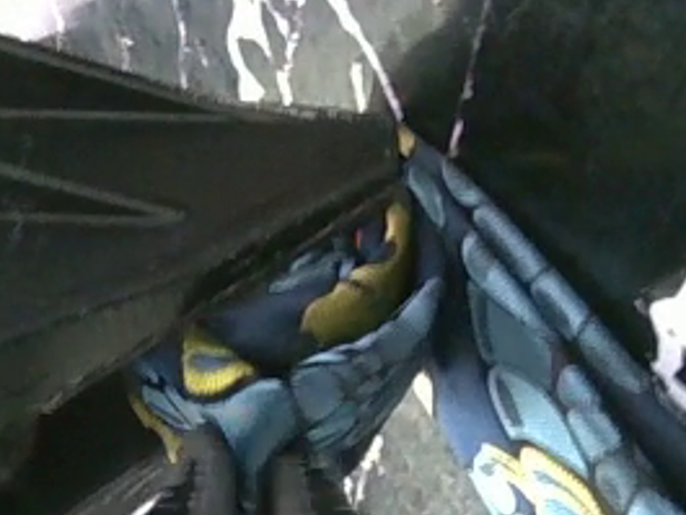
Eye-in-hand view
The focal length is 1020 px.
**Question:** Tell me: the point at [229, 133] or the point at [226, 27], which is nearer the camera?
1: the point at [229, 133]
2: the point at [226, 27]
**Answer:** 1

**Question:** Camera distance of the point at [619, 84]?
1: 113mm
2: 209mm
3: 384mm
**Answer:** 1

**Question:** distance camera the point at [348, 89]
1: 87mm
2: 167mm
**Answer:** 2

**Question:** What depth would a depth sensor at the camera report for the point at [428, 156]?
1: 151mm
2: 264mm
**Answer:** 1

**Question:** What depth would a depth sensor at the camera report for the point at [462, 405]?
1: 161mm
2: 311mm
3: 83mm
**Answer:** 1

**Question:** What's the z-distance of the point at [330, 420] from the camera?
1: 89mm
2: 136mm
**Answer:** 2

